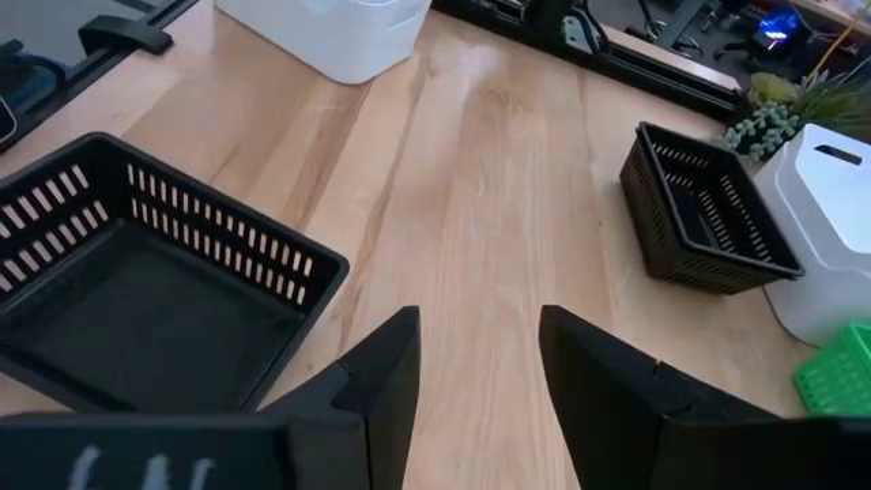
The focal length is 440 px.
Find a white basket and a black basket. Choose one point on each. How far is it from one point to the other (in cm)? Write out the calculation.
White basket: pixel (814, 185), depth ≈ 38.1 cm
Black basket: pixel (690, 172), depth ≈ 43.6 cm
Difference in the image plane ≈ 7.9 cm
Depth difference = 43.6 - 38.1 = 5.5 cm
Distance = √(difference in the image plane² + depth difference²) = √(7.9² + 5.5²) = 9.6 cm
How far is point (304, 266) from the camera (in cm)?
23.0
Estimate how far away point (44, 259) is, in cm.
22.0
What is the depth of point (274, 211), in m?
0.292
